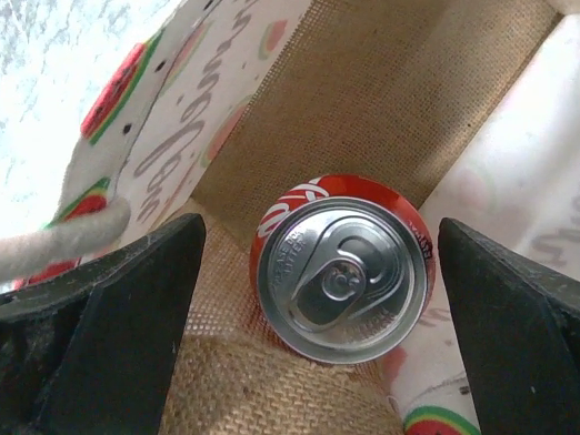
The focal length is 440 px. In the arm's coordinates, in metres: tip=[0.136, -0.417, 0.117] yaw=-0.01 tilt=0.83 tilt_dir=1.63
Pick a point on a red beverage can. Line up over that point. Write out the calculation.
Red beverage can: at (342, 267)
Going straight down, the gripper lands at: (328, 226)
Offset right in the picture ≈ 0.005 m
Offset up in the picture ≈ -0.012 m
Picture right, in the arm's axes = (cos(yaw), sin(yaw)) = (cos(-0.01), sin(-0.01)) = (1.000, -0.010)
Picture up, in the arm's axes = (-sin(yaw), cos(yaw)) = (0.010, 1.000)
Move = offset right × picture right + offset up × picture up = 0.005 × (1.000, -0.010) + (-0.012) × (0.010, 1.000) = (0.005, -0.012) m
Goal = tip + move = (0.136, -0.417) + (0.005, -0.012) = (0.141, -0.429) m
Distance to move = √(0.005² + (-0.012)²) = 0.013 m
Lined up already (within 0.02 m)? 0.013 < 0.02, so yes
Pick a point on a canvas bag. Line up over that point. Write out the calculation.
Canvas bag: at (381, 48)
Going straight down, the gripper lands at: (328, 226)
Offset right in the picture ≈ 0.021 m
Offset up in the picture ≈ 0.082 m
Picture right, in the arm's axes = (cos(yaw), sin(yaw)) = (cos(-0.01), sin(-0.01)) = (1.000, -0.010)
Picture up, in the arm's axes = (-sin(yaw), cos(yaw)) = (0.010, 1.000)
Move = offset right × picture right + offset up × picture up = 0.021 × (1.000, -0.010) + 0.082 × (0.010, 1.000) = (0.022, 0.082) m
Goal = tip + move = (0.136, -0.417) + (0.022, 0.082) = (0.158, -0.335) m
Distance to move = √(0.022² + 0.082²) = 0.085 m
Lined up already (within 0.02 m)? 0.085 ≥ 0.02, so no
